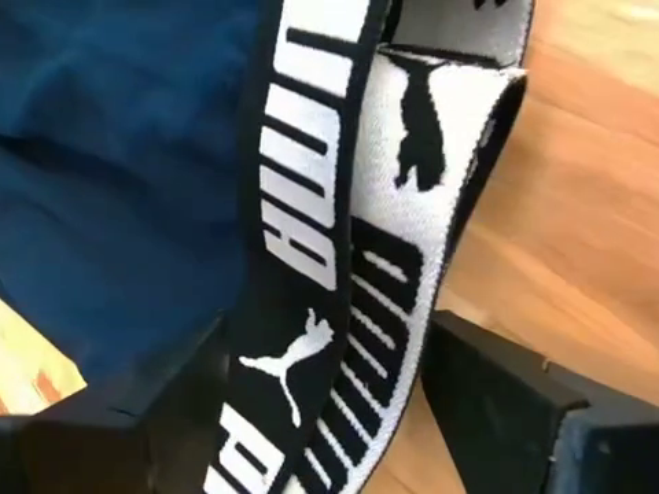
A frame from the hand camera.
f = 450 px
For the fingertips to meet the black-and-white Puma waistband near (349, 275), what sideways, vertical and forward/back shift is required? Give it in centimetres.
0.2 centimeters to the right; 1.8 centimeters up; 1.1 centimeters back
